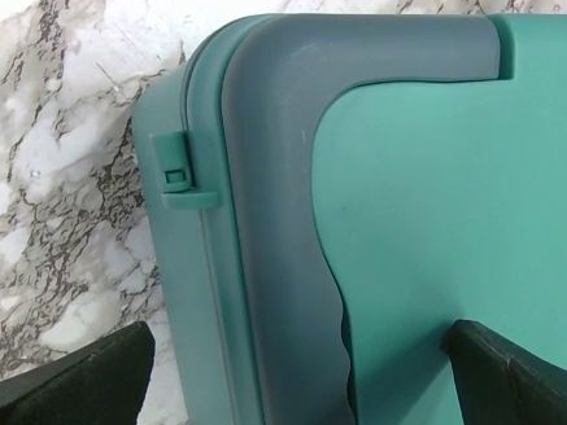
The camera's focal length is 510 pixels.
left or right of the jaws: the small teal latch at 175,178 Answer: Left, I think.
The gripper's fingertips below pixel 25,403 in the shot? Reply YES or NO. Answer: NO.
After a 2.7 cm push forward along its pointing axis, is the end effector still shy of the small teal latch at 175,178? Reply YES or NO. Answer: NO.
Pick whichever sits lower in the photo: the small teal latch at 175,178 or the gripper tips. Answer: The gripper tips are lower in the photo.
